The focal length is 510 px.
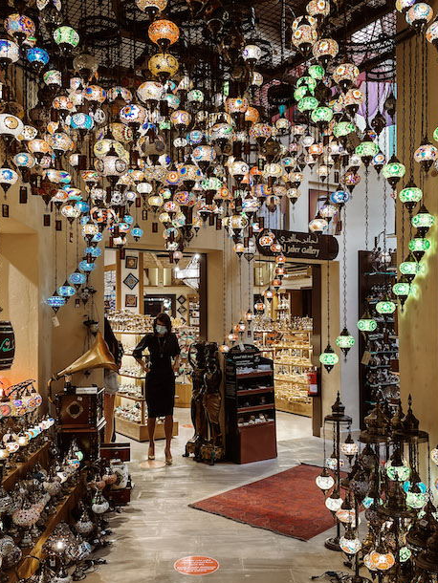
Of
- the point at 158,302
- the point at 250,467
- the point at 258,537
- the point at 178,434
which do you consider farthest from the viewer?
the point at 158,302

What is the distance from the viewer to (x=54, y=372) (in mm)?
6726

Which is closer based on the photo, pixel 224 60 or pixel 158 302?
pixel 224 60

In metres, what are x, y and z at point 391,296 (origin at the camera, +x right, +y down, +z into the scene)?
(3.09, 0.10, 9.12)

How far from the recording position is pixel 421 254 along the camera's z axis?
4.03 m

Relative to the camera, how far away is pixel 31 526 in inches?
152

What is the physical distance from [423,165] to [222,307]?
16.9 ft

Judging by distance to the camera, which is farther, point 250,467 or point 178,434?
point 178,434

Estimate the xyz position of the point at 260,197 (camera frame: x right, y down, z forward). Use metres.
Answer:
(0.45, -1.02, 5.56)

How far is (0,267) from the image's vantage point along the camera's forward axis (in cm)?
588

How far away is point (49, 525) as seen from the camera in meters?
4.27

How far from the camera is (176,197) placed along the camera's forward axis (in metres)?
5.19

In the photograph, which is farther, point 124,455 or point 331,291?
point 331,291

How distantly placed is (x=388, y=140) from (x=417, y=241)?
19.3ft

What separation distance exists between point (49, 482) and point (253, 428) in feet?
12.6

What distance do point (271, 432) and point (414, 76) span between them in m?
5.44

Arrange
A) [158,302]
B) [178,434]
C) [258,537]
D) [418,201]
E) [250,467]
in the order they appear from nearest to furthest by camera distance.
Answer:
1. [418,201]
2. [258,537]
3. [250,467]
4. [178,434]
5. [158,302]

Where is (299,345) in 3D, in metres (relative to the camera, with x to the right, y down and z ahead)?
(1.96, 1.32, 12.24)

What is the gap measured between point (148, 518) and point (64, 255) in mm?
3619

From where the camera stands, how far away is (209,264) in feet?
28.2

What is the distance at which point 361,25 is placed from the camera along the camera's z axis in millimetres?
4684

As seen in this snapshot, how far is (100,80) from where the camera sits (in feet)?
20.8

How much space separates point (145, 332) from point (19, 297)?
14.0ft
